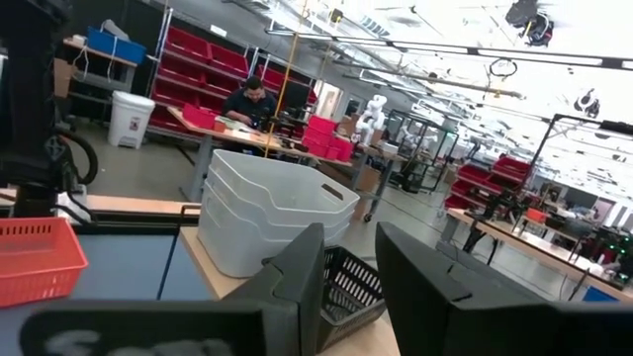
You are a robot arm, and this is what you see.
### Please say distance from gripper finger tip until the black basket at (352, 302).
about 352 mm

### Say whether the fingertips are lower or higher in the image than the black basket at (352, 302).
higher

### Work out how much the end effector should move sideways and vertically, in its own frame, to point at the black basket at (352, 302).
right: 35 mm; down: 248 mm

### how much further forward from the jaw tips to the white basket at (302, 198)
about 403 mm

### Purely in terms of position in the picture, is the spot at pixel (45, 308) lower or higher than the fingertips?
lower

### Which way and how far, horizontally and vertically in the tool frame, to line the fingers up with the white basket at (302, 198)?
left: 38 mm; down: 166 mm

